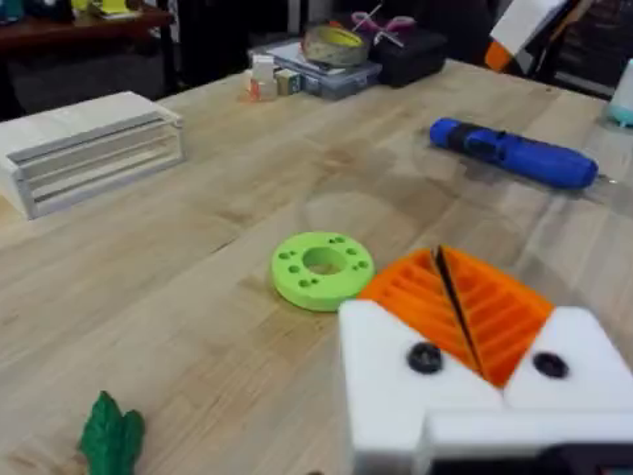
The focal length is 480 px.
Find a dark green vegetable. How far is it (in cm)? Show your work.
Pixel: (111, 433)
Endpoints: (84, 429), (141, 444)
Span in the image = √((141 − 84)² + (444 − 429)²) = 59 px
Actual span ≈ 3.3 cm
Distance = focal length × actual span / span in the image = 480 × 3.3 / 59 = 26.8 cm
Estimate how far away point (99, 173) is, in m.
0.511
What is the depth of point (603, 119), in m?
0.767
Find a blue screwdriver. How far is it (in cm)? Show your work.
Pixel: (516, 149)
Endpoints: (430, 130), (595, 178)
Span in the image = √((595 − 430)² + (178 − 130)²) = 172 px
Actual span ≈ 20.2 cm
Distance = focal length × actual span / span in the image = 480 × 20.2 / 172 = 56.4 cm
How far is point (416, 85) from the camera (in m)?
0.834
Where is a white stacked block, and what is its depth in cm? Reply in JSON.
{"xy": [75, 149], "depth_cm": 48.7}
